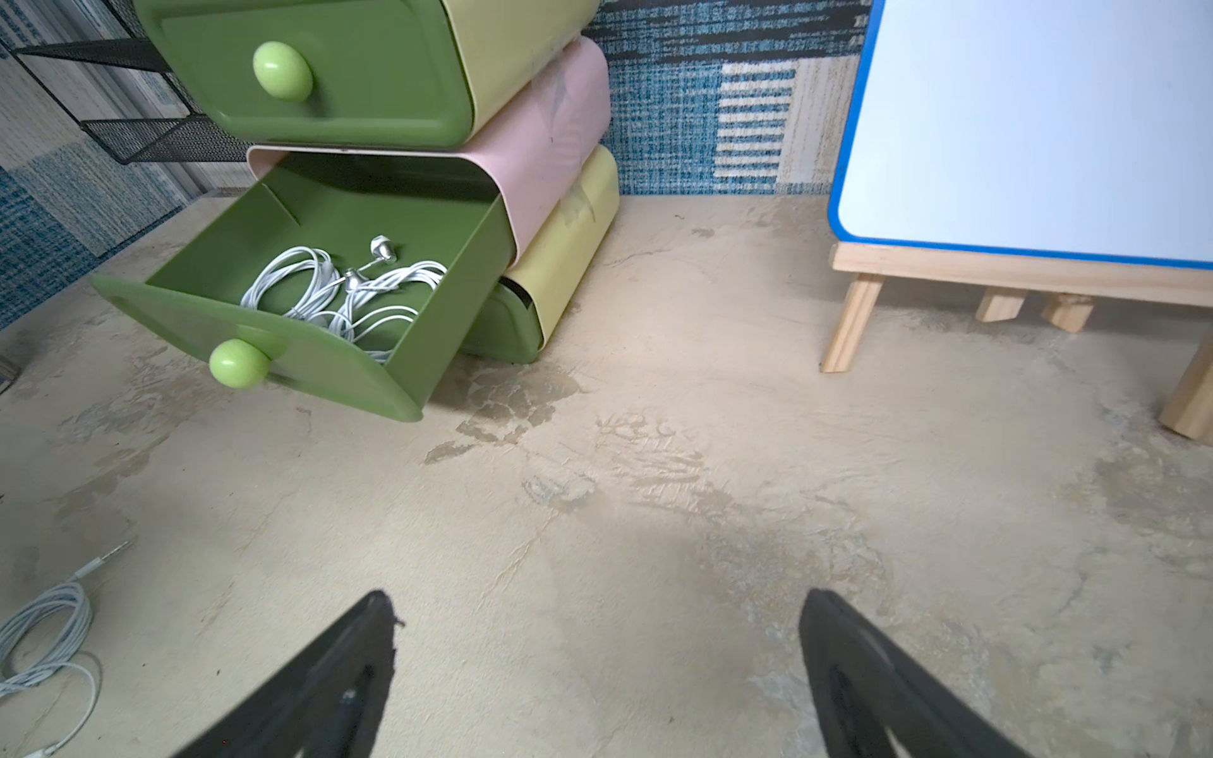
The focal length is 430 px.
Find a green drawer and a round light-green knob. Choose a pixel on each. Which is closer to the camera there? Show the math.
Green drawer: at (326, 201), depth ≈ 34.3 cm
Round light-green knob: at (280, 67), depth ≈ 21.3 cm
Comparison: 21.3 < 34.3
Closer: round light-green knob
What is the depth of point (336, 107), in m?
0.232
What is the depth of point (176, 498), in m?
0.300
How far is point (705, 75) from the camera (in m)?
0.432
